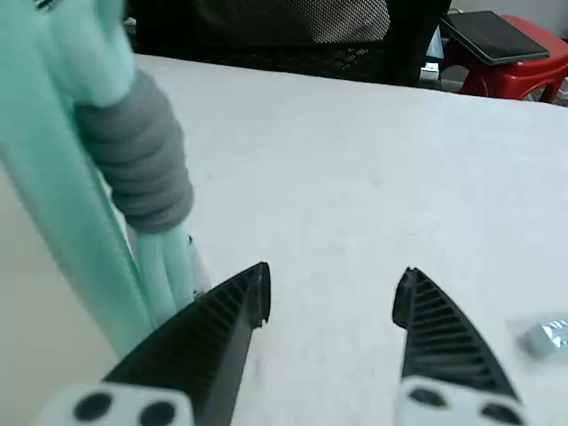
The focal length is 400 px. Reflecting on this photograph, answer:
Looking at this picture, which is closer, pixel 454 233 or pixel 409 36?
pixel 454 233

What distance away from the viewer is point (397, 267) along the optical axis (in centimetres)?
26.1

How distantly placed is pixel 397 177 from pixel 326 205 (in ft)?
0.22

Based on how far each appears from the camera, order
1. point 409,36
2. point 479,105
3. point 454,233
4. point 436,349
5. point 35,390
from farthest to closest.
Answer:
point 409,36 → point 479,105 → point 454,233 → point 35,390 → point 436,349

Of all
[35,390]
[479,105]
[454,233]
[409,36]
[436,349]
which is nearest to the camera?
[436,349]

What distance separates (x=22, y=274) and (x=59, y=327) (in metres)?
0.05

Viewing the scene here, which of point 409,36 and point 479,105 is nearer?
point 479,105

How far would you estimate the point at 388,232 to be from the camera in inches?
11.03

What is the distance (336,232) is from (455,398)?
201 mm

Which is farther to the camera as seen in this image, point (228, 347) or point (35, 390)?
point (35, 390)

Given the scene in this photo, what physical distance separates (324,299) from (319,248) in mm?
38

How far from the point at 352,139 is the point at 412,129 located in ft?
0.19

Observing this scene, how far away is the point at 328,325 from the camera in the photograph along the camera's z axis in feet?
0.76

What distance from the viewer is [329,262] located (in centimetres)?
26.1

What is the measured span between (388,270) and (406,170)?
0.329ft

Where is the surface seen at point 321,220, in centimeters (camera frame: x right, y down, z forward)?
(2.0, 0.5, 28.4)

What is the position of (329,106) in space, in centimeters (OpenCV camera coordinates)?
(3.4, -10.0, 37.6)

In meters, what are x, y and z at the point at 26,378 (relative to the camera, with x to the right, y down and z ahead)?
(-0.135, 0.084, 0.202)

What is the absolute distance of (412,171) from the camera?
32.2 centimetres

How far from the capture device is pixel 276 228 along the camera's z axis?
27.6 cm

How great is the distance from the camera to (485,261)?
0.27 m

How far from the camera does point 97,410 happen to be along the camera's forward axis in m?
0.07

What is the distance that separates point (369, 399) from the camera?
0.21 metres
